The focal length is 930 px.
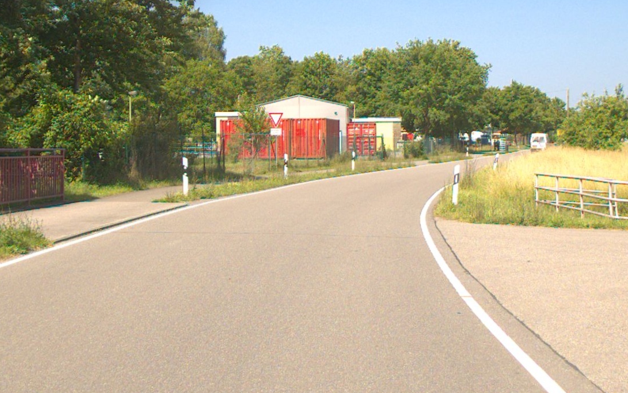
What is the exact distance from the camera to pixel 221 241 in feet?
47.4

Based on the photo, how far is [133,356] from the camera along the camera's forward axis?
6.66m

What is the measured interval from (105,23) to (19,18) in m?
4.14

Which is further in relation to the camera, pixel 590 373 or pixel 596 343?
pixel 596 343

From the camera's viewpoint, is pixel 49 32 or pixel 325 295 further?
pixel 49 32

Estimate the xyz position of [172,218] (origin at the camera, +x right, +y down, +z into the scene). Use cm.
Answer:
(-282, 41, 1853)

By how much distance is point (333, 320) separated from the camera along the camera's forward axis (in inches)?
324

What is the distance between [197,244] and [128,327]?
246 inches

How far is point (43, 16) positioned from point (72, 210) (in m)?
11.1

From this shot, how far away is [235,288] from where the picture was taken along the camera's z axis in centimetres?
972

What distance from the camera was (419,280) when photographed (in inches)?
422

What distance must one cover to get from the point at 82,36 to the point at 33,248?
69.9 ft

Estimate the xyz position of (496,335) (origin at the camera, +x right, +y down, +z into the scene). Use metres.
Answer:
(1.48, 1.08, 7.64)

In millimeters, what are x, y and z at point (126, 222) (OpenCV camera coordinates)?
(-3455, 444, 17239)

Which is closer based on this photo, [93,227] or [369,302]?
[369,302]

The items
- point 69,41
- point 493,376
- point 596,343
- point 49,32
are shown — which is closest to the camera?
point 493,376

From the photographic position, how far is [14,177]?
19444 mm

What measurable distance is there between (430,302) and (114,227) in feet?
28.3

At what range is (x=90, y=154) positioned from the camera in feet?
95.7

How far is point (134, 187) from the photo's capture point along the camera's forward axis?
95.9 ft

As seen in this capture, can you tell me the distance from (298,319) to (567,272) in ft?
15.8

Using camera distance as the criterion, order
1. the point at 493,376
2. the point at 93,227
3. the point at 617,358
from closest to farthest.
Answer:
1. the point at 493,376
2. the point at 617,358
3. the point at 93,227

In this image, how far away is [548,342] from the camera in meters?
7.51
